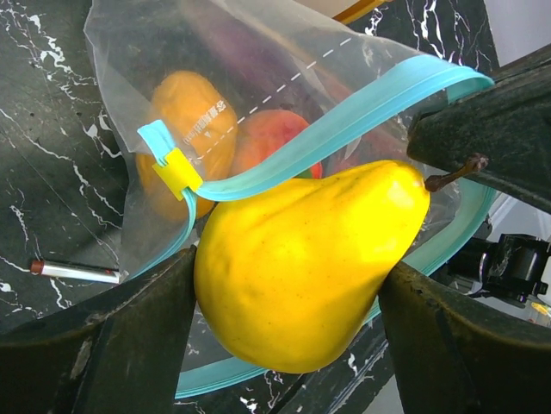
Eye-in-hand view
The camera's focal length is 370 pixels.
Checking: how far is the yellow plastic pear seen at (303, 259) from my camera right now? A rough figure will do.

11 cm

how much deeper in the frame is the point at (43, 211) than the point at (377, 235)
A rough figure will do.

17 cm

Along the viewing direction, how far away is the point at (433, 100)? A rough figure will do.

11 cm

